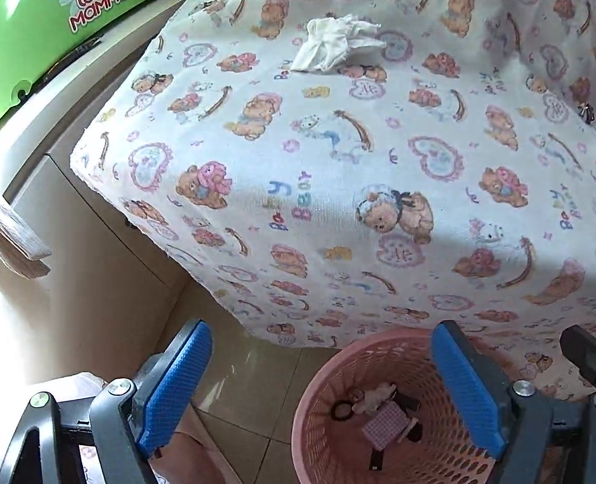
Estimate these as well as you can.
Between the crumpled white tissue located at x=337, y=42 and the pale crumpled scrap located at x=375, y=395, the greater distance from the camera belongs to the pale crumpled scrap.
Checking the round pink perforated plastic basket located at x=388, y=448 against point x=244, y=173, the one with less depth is point x=244, y=173.
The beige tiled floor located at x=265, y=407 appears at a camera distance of 47 cm.
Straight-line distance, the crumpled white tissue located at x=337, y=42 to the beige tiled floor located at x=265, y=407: 51 cm.
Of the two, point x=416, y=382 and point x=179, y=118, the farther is point x=416, y=382.
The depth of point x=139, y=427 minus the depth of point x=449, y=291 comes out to -11 cm.
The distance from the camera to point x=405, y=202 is 14 cm.
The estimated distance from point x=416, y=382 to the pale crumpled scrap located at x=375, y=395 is 7 cm.
